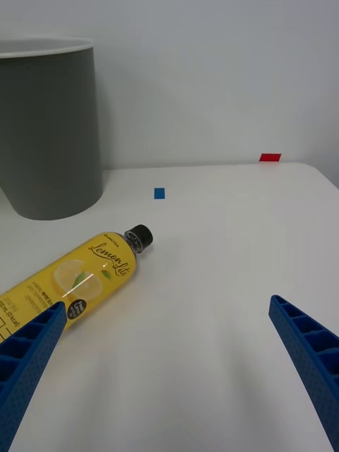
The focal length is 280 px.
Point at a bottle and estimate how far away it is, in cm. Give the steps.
Pixel: (90, 273)
Opposite edges: (58, 259), (89, 310)
Apparent size = sqrt((89 - 58)**2 + (310 - 259)**2) = 60 px
Actual size ~ 6.2 cm
Depth = focal length * actual size / apparent size = 280 * 6.2 / 60 = 28.9 cm
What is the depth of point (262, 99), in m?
0.522
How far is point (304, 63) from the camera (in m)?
0.486
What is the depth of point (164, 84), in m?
0.493
